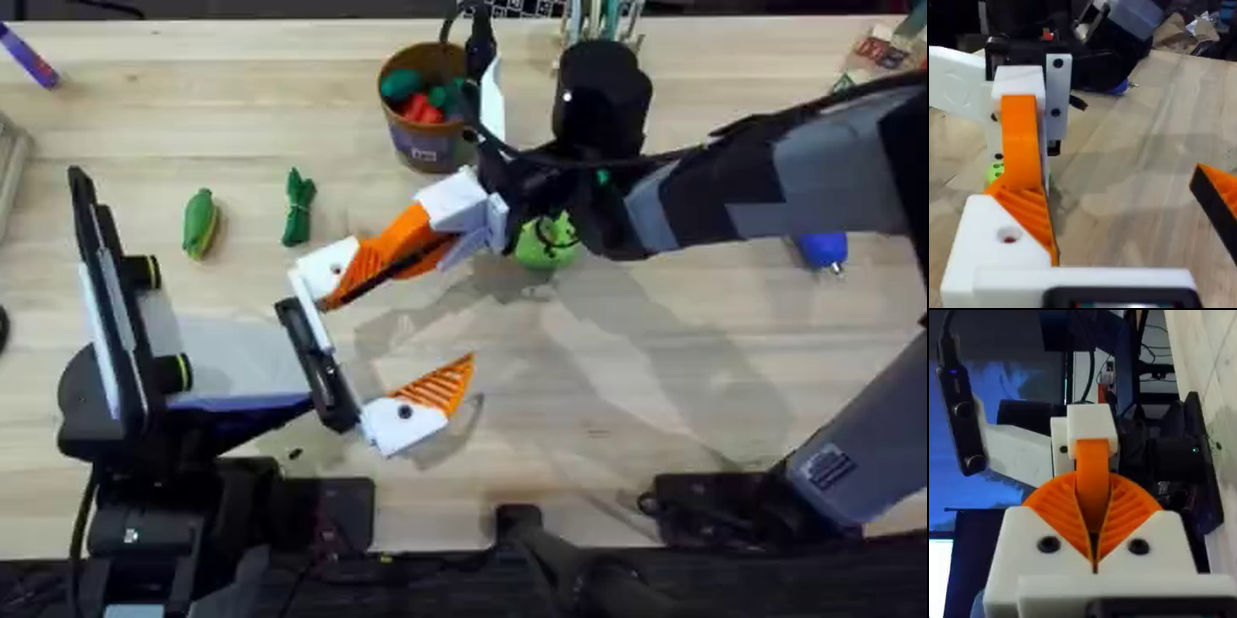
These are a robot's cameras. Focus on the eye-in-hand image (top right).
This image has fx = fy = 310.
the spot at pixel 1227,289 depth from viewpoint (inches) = 12.7
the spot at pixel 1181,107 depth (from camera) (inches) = 25.3
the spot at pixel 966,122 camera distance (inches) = 21.7
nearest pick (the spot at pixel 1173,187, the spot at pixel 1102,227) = spot at pixel 1102,227
